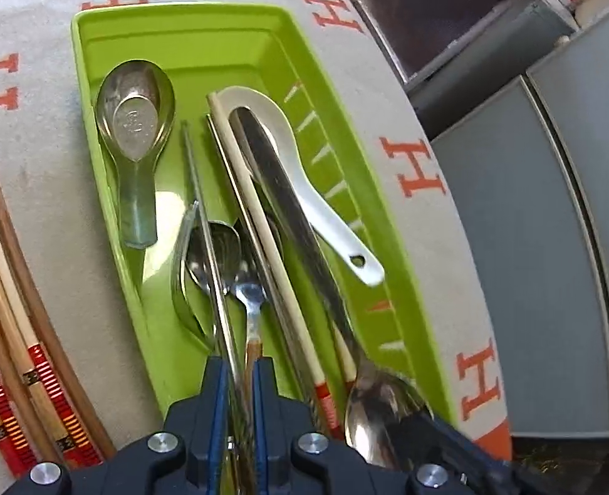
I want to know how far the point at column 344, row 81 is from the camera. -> 256 mm
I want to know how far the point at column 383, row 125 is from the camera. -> 259 mm
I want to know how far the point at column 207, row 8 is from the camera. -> 167 mm
